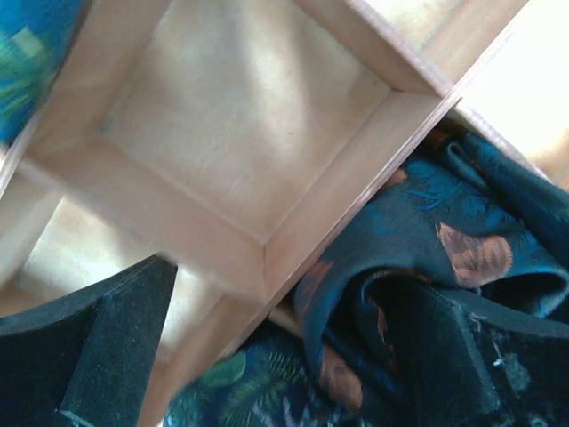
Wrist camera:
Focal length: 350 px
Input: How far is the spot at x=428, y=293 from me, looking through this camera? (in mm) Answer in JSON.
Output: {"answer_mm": 100}
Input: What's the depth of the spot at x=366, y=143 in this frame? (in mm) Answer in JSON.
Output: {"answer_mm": 120}
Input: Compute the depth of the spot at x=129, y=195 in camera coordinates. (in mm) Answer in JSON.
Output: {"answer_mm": 114}
